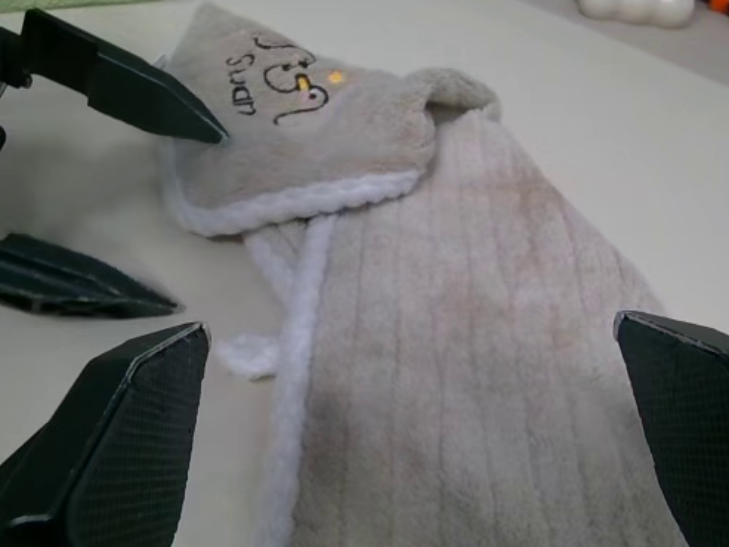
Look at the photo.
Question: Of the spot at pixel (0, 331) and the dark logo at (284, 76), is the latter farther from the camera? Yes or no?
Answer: yes

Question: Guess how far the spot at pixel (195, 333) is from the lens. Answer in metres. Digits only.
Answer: 0.097

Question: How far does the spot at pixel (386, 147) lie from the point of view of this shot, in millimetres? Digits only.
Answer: 236

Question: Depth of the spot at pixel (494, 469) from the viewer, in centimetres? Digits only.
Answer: 13.5

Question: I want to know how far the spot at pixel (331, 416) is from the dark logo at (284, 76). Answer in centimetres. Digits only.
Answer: 17.9

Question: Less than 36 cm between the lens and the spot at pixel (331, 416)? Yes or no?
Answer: yes

